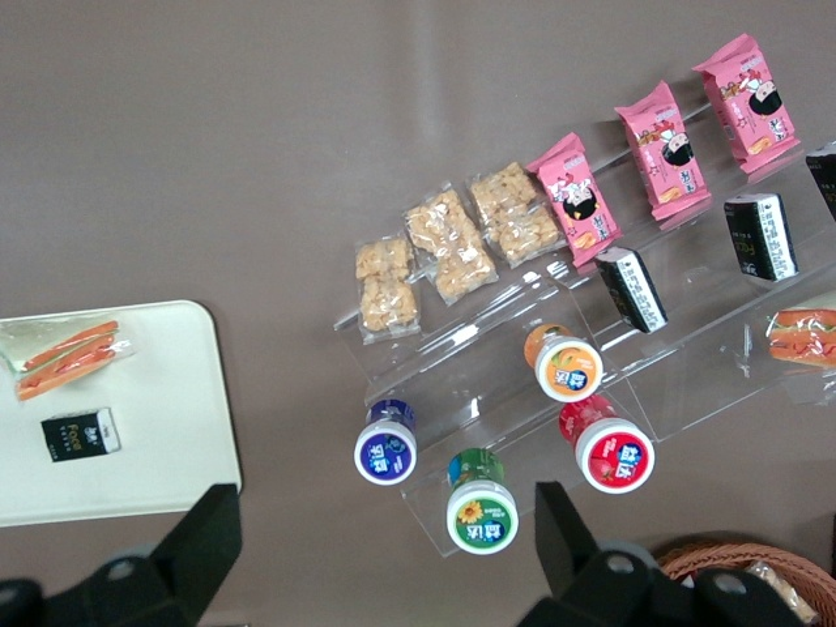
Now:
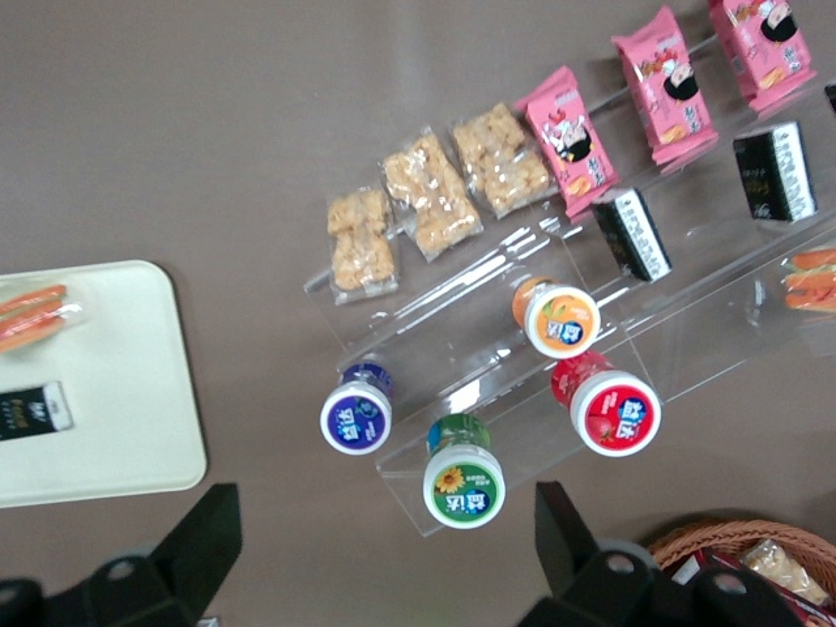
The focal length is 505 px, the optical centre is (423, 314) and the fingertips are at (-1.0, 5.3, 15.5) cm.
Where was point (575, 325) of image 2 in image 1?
[580, 374]
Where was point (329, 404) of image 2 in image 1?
[362, 440]
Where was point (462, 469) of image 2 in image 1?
[481, 502]
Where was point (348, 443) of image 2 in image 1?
[378, 475]
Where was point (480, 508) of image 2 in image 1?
[496, 537]
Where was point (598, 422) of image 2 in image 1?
[600, 464]
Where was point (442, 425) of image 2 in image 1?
[461, 459]
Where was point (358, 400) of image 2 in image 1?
[388, 437]
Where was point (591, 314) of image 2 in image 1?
[594, 364]
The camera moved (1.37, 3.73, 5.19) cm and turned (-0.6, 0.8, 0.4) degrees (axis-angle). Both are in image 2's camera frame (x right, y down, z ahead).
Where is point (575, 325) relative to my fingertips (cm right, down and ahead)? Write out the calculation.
Match in image 1: (580, 374)
Lens distortion: small
Without the rotation = (580, 374) rotated by (0.6, -0.8, -0.4) degrees = (573, 367)
Parallax in y = 367 - 325 = 42 px
Pixels from centre = 367 - 314 = 53 px
Depth = (focal length × move down - pixels from centre × move ahead) / parallax = (505 × 3.73 - 53 × 5.19) / 42 = (1883.65 - 275.07) / 42 = 1608.58 / 42 = 38.3 cm
Right of the camera = (x - centre x) × depth / focal length = (575 - 423) × 38.3 / 505 = 11.5 cm
Down from the camera = (y - centre y) × depth / focal length = (325 - 314) × 38.3 / 505 = 0.8 cm
From the fingertips = (right, down, depth) - fingertips = (11.5, 0.8, 38.3) - (-1.0, 5.3, 15.5) = (12.5, -4.5, 22.8) cm
Between the fingers? no
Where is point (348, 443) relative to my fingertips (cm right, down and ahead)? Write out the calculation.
Match in image 1: (378, 475)
Lens distortion: small
Without the rotation = (378, 475) rotated by (0.6, -0.8, -0.4) degrees = (372, 470)
Parallax in y = 470 - 443 = 27 px
Pixels from centre = 470 - 314 = 156 px
Depth = (focal length × move down - pixels from centre × move ahead) / parallax = (505 × 3.73 - 156 × 5.19) / 27 = (1883.65 - 809.64) / 27 = 1074.01 / 27 = 39.8 cm
Right of the camera = (x - centre x) × depth / focal length = (348 - 423) × 39.8 / 505 = -5.9 cm
Down from the camera = (y - centre y) × depth / focal length = (443 - 314) × 39.8 / 505 = 10.2 cm
From the fingertips = (right, down, depth) - fingertips = (-5.9, 10.2, 39.8) - (-1.0, 5.3, 15.5) = (-4.9, 4.9, 24.3) cm
Between the fingers? no
